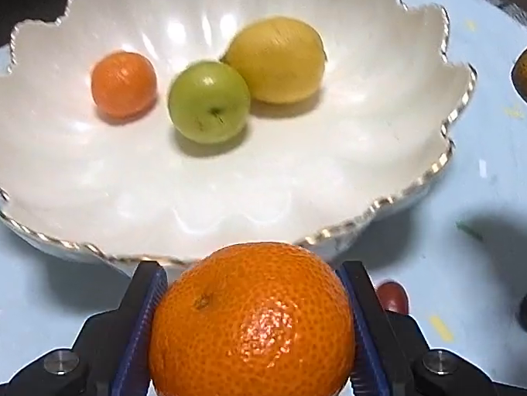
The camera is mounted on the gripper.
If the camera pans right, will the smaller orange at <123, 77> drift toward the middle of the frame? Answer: no
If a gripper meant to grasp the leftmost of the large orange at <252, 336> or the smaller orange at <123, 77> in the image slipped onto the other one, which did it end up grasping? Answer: the large orange
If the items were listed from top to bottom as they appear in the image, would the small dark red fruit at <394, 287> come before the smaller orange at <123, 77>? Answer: no
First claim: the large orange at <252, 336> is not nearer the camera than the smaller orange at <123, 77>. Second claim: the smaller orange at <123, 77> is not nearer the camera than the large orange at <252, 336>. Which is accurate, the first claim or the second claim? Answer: the second claim
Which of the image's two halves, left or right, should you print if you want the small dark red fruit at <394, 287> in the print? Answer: right
